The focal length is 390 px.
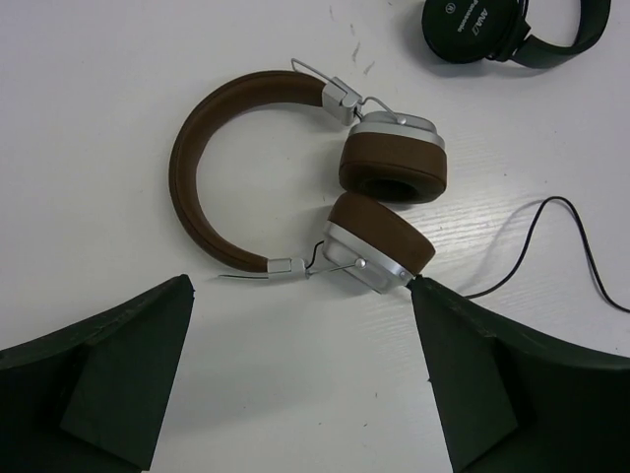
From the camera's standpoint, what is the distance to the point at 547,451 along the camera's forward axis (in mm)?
68

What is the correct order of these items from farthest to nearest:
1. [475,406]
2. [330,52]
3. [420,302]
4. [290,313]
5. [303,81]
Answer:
[330,52], [290,313], [303,81], [420,302], [475,406]

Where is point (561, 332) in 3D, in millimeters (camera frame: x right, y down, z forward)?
(195, 77, 307)

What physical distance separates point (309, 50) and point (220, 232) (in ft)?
0.542

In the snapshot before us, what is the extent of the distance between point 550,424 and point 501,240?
0.894 feet

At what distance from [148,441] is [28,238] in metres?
0.253

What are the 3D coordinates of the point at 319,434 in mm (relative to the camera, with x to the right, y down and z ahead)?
(1, 148, 288)

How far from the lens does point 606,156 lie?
0.325 m

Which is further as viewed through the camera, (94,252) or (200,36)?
(200,36)

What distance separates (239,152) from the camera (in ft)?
1.001

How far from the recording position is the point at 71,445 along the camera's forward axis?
3.04 inches

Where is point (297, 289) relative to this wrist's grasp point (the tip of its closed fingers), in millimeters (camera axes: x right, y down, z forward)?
(-9, 22, 148)

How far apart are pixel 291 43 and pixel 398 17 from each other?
9.4 cm

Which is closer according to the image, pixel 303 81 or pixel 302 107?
pixel 303 81

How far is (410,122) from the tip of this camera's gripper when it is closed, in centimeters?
14.8

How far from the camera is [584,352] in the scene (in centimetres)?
7.6

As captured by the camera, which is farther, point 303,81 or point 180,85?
point 180,85

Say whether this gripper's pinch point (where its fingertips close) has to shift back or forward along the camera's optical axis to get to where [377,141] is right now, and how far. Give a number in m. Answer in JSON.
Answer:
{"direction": "forward", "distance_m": 0.094}

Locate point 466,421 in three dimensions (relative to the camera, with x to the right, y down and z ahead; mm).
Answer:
(38, 47, 98)

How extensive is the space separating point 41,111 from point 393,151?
27.3cm

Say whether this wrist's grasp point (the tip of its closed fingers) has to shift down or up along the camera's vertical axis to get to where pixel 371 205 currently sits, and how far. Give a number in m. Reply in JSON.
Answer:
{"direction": "up", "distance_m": 0.038}

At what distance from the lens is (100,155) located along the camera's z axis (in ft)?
0.978

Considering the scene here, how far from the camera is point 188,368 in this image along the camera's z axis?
287 mm

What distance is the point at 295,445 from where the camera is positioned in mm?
286

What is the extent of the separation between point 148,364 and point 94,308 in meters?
0.212

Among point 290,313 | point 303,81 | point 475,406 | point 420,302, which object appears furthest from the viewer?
point 290,313

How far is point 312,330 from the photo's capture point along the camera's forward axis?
0.295m
